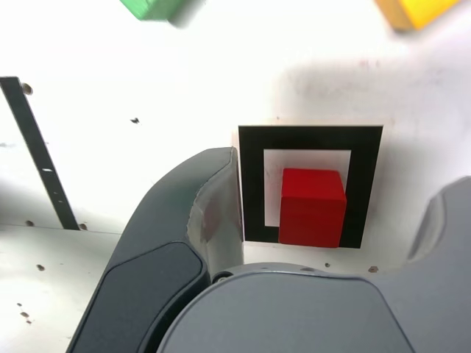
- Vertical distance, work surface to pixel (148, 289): 15.7cm
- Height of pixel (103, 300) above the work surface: 16.1cm
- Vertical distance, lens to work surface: 19.7cm
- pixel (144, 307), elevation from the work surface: 16.1cm
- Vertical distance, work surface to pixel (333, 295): 15.7cm
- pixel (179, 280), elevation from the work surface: 15.4cm
